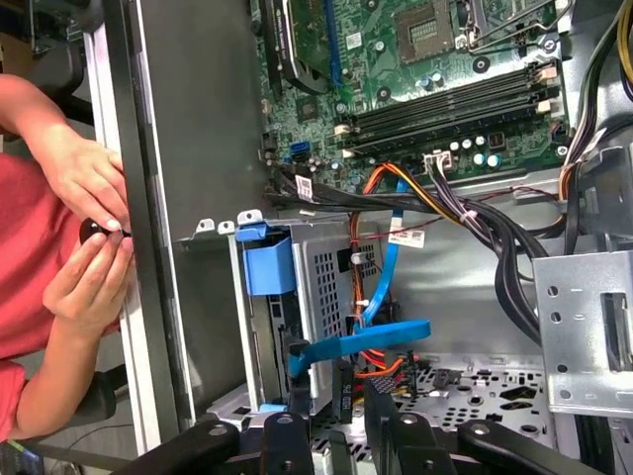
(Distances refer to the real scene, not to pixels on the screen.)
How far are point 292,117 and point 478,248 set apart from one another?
7.97 inches

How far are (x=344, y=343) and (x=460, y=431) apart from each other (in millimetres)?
62

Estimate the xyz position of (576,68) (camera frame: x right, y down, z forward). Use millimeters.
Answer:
(180, -119, 266)

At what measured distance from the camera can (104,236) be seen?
0.467m

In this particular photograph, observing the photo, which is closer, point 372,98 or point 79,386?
point 372,98

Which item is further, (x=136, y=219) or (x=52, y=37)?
(x=52, y=37)

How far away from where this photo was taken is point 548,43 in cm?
26.5

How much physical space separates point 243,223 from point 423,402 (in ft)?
0.569

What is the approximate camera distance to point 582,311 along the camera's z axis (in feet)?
0.478

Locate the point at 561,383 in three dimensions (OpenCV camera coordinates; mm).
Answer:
(96, 55, 151)

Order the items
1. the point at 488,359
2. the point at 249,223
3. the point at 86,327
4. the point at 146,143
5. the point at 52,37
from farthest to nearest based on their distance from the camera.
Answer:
the point at 52,37, the point at 86,327, the point at 488,359, the point at 146,143, the point at 249,223

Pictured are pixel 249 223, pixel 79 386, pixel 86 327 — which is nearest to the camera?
pixel 249 223

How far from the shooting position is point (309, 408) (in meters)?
0.126

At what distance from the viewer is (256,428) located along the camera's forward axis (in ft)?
0.379

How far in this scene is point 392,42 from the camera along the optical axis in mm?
319

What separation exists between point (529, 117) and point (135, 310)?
19.65 inches

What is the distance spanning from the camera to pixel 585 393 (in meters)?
0.147

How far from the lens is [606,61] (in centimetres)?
25.4

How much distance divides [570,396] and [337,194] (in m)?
0.176

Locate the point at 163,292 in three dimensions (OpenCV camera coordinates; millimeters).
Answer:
(-93, 31, 242)

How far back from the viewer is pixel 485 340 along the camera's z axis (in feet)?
1.034

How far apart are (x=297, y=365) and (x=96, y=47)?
1.898 feet

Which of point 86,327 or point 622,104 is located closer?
point 622,104
